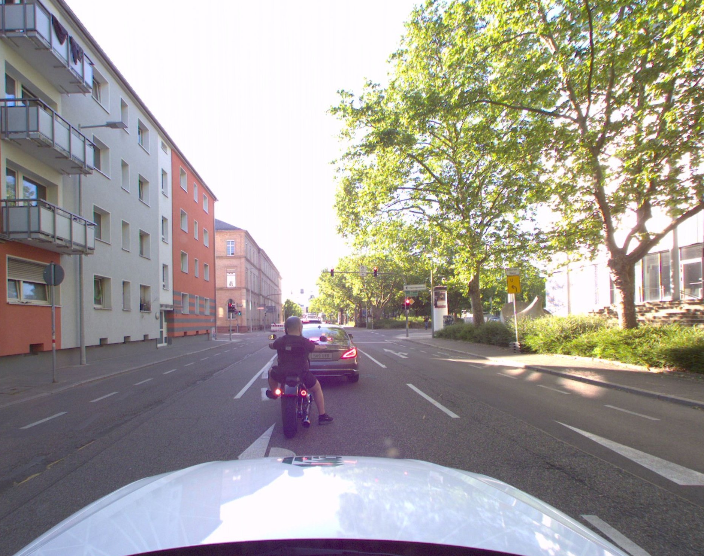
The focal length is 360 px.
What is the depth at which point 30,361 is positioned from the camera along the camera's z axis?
32.2 feet

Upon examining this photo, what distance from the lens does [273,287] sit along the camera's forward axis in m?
77.4

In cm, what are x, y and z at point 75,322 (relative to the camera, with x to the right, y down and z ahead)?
(-991, 154, 1175)

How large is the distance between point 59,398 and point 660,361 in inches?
576

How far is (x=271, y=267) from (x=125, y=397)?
69.4m

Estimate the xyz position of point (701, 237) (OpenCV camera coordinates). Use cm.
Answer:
(683, -71, 828)

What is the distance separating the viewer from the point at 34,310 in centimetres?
991

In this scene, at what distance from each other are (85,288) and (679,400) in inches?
668

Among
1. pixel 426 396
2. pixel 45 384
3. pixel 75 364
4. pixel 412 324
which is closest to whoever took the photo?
pixel 426 396

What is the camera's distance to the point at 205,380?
29.4 ft

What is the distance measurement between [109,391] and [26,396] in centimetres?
176

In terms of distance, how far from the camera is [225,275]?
4732 centimetres

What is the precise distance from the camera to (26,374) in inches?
369

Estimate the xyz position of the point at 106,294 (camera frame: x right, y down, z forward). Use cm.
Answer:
(-1043, 63, 1419)

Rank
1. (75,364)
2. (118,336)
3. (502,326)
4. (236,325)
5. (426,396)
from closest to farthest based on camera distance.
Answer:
(426,396), (75,364), (118,336), (502,326), (236,325)

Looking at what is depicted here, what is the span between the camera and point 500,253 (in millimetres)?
22061

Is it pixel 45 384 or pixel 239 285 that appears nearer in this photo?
pixel 45 384

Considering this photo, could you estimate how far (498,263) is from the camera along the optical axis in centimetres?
2540

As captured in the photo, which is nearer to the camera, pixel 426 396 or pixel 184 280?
pixel 426 396

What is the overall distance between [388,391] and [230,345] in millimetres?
18789

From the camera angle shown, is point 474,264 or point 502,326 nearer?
point 502,326

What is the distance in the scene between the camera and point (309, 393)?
4594 mm

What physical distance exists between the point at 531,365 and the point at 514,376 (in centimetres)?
228
